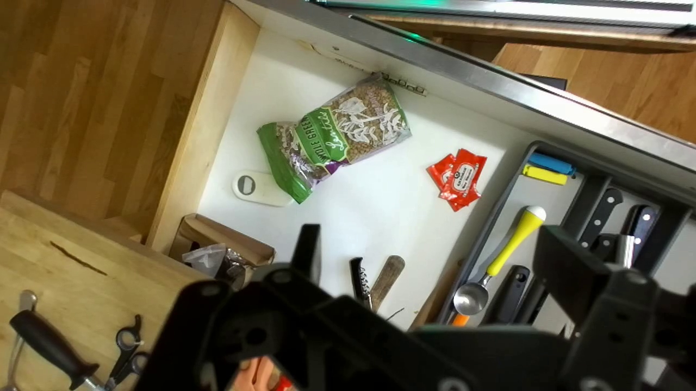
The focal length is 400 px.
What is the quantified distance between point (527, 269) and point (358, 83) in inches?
14.29

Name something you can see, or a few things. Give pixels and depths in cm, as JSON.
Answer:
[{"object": "lentil bag", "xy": [337, 133], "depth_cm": 55.1}, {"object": "dark cutlery rack", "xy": [492, 218], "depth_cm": 55.1}, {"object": "drawer", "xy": [212, 131], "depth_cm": 59.5}]

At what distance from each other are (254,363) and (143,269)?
0.549 feet

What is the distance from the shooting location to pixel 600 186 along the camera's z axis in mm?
533

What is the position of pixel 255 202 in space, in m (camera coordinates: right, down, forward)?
(-0.152, 0.009, 0.633)

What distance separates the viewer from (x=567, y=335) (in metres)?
0.58

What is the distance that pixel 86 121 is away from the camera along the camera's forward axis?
1.50 meters

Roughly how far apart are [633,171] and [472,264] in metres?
0.24

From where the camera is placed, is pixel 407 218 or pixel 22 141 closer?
pixel 407 218

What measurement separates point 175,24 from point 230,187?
1.06m

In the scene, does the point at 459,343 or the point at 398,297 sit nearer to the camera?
the point at 459,343

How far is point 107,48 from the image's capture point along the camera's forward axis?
1457mm

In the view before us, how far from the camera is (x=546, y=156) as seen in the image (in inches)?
20.93

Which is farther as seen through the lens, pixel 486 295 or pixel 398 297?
pixel 398 297

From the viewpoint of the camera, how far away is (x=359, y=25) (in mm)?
435

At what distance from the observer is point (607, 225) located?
21.52 inches

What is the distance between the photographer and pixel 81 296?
0.48 m

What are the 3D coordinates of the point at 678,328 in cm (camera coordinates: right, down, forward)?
(9.1, 3.7, 11.1)
